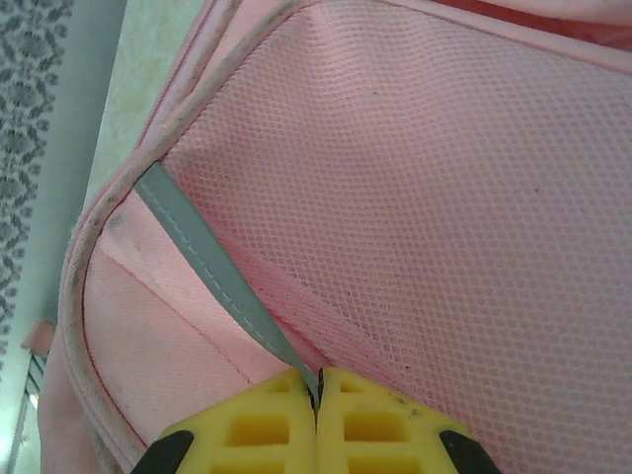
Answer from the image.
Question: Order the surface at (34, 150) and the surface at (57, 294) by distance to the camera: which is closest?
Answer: the surface at (34, 150)

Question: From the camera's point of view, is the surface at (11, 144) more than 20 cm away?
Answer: yes

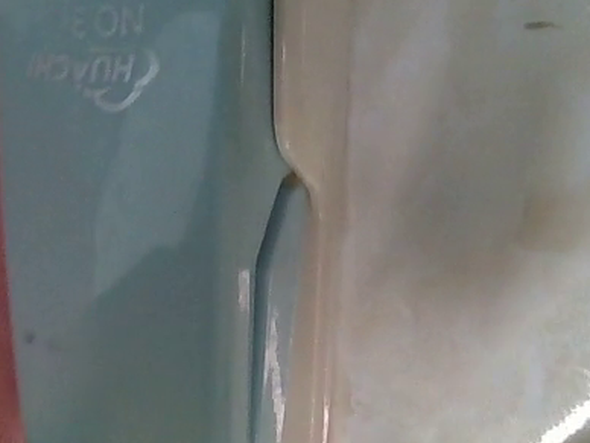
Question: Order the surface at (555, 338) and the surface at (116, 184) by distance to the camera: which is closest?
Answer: the surface at (116, 184)

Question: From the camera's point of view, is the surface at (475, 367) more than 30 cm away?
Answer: no

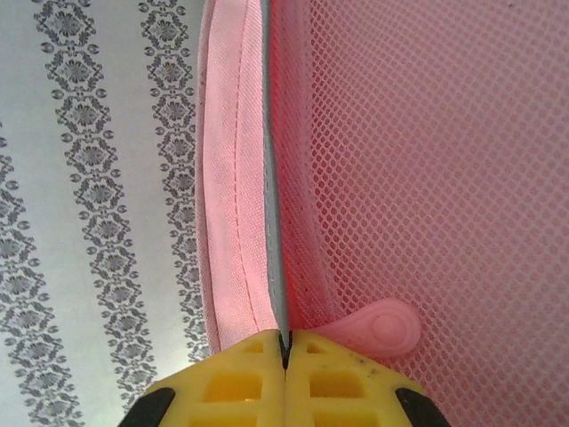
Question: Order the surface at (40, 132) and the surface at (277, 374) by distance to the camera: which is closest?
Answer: the surface at (277, 374)

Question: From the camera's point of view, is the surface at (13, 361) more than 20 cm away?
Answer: yes

